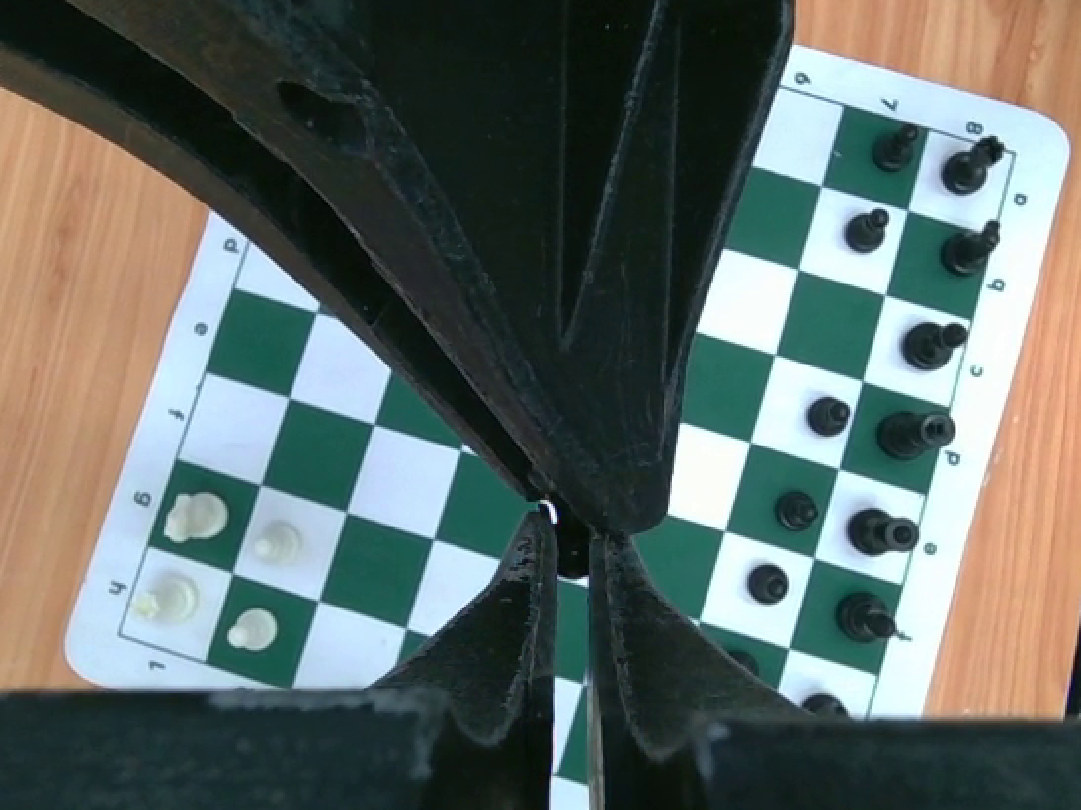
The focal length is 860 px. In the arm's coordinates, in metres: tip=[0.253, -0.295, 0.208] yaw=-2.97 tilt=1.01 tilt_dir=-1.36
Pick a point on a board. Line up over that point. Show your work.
Board: at (287, 429)
Going straight down, the gripper lands at: (604, 534)
Offset right in the image ≈ -0.129 m
Offset up in the image ≈ 0.041 m
Image right, in the arm's axes = (cos(yaw), sin(yaw)) = (cos(-2.97), sin(-2.97)) = (-0.985, -0.171)
Image up, in the arm's axes = (-sin(yaw), cos(yaw)) = (0.171, -0.985)
Move = offset right × image right + offset up × image up = -0.129 × (-0.985, -0.171) + 0.041 × (0.171, -0.985) = (0.134, -0.018) m
New position = tip + move = (0.253, -0.295) + (0.134, -0.018) = (0.387, -0.313) m
Length of the move = √(0.134² + (-0.018)²) = 0.135 m
Already lined up (within 0.02 m)? 0.135 ≥ 0.02, so no
